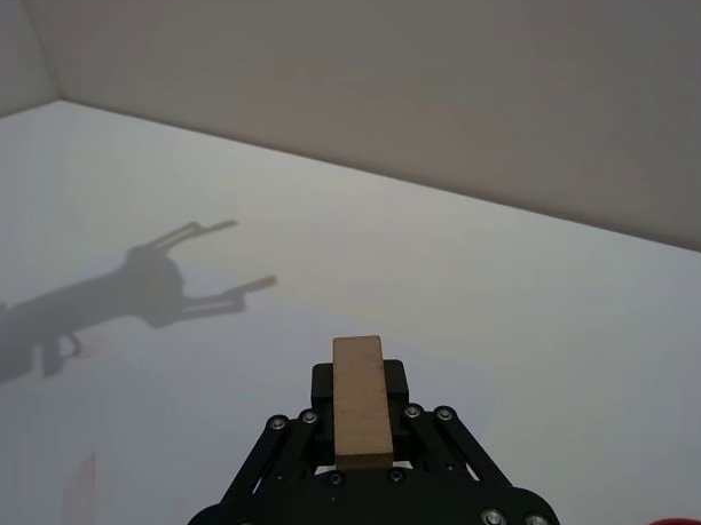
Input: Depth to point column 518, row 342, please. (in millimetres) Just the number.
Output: 269
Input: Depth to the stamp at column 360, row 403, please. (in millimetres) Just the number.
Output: 146
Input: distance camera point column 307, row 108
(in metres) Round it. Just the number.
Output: 0.45
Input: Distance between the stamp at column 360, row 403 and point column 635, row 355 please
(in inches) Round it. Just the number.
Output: 8
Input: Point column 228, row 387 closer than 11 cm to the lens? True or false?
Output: False.
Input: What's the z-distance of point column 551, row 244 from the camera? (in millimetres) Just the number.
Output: 348
